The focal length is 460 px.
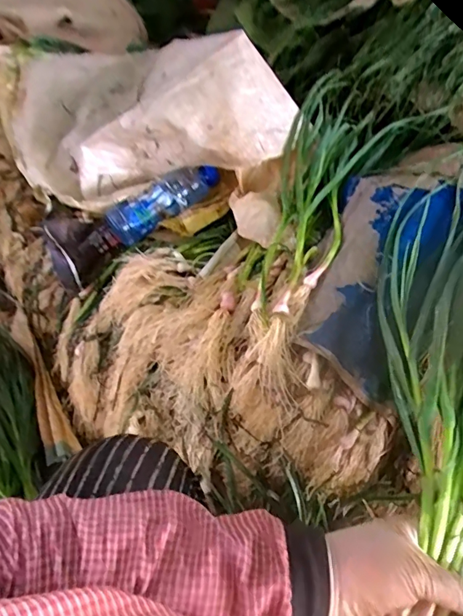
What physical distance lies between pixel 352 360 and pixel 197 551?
28.5 cm

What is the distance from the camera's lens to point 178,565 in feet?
1.003

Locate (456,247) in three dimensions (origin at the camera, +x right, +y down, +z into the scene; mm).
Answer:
(277, -75, 573)

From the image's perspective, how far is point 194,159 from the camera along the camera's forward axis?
79.2cm

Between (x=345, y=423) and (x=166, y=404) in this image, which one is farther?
(x=166, y=404)

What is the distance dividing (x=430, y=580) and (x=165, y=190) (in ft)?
2.287

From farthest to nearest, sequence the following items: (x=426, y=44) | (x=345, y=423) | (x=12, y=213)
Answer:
(x=12, y=213), (x=426, y=44), (x=345, y=423)

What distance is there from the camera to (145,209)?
81.7 centimetres

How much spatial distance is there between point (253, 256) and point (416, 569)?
1.492 feet

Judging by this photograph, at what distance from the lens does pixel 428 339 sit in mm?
467

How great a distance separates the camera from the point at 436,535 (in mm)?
336

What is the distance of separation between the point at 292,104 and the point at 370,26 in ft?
0.861

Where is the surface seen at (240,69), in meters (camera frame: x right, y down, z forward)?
(0.013, -0.361, 0.701)

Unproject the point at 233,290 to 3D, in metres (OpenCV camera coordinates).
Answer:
(0.002, -0.024, 0.640)

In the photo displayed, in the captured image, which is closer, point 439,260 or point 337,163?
point 439,260

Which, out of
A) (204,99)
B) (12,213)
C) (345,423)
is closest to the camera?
(345,423)

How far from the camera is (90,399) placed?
770 mm

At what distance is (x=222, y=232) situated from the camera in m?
0.762

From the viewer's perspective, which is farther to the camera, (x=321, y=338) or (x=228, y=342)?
(x=228, y=342)

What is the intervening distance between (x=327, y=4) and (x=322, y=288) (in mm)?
620

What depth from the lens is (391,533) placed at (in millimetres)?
329

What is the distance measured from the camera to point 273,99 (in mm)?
741

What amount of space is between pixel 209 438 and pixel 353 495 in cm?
21.1
